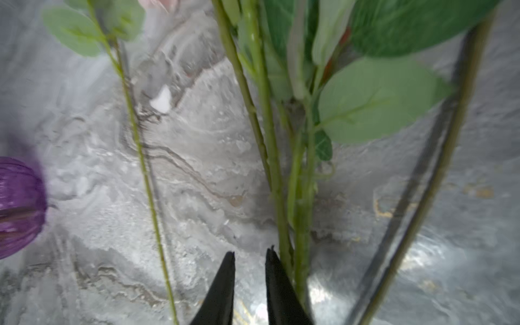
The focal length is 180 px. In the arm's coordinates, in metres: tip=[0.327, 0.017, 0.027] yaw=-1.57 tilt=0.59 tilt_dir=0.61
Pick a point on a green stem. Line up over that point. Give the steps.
Green stem: pixel (432, 188)
Going straight down, the gripper lands at: (265, 247)
Gap right in the picture ≈ 0.080 m
Gap up in the picture ≈ 0.038 m
Picture right, in the arm's axes = (cos(yaw), sin(yaw)) = (cos(-1.57), sin(-1.57)) = (0.001, -1.000)
Picture up, in the arm's axes = (-sin(yaw), cos(yaw)) = (1.000, 0.001)
Move = gap right × picture right + gap up × picture up = 0.080 × (0.001, -1.000) + 0.038 × (1.000, 0.001) = (0.038, -0.080) m
Target = tip + move = (0.327, 0.017) + (0.038, -0.080) = (0.365, -0.063) m
Distance to move = √(0.038² + (-0.080)²) = 0.089 m
Lined up before the move (within 0.02 m)? 0.089 ≥ 0.02, so no
